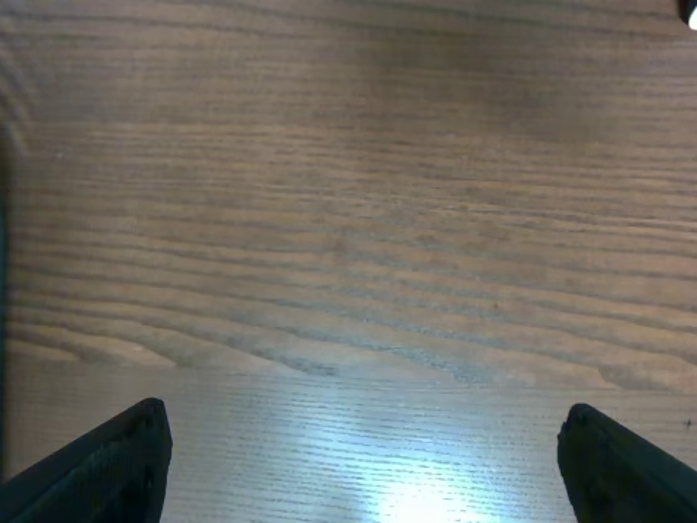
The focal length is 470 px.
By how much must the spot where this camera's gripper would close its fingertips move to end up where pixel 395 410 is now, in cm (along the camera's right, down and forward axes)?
(2.3, 5.0, 17.0)

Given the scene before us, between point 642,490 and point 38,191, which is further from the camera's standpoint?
point 38,191

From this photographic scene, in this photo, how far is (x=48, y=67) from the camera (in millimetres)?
285

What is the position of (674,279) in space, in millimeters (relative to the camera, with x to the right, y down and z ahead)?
(176, 10, 245)

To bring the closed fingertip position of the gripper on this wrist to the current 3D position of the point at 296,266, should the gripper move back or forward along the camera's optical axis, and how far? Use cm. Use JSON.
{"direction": "forward", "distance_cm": 17.5}

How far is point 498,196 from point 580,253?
5.4cm

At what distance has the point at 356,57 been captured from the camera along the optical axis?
26.3 centimetres

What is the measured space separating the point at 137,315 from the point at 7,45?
179mm

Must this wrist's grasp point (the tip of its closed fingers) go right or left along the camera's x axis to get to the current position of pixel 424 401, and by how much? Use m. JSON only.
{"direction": "right", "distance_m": 0.040}

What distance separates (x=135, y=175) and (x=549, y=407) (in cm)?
27.0

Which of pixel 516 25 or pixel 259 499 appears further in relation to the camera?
pixel 259 499

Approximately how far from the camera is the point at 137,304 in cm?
28.3

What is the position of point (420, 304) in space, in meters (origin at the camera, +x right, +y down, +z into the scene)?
(0.040, 0.024, 0.262)

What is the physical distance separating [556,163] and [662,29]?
8.9 cm

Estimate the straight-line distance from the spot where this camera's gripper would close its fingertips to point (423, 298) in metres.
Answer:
0.172

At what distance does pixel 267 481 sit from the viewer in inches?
10.87

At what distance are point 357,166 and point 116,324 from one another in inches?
6.69

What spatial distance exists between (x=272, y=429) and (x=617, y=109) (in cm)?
26.2

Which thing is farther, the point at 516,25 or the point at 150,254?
the point at 150,254

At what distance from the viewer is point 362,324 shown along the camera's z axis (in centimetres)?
26.6

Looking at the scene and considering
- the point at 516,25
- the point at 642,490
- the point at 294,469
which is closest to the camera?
the point at 642,490

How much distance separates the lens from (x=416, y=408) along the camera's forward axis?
0.866 ft

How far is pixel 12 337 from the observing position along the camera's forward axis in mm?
293

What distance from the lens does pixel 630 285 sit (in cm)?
24.8

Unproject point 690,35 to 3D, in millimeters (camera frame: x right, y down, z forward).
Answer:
(182, -120, 240)

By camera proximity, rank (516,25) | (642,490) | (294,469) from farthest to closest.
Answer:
(294,469)
(516,25)
(642,490)

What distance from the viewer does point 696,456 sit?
0.807 feet
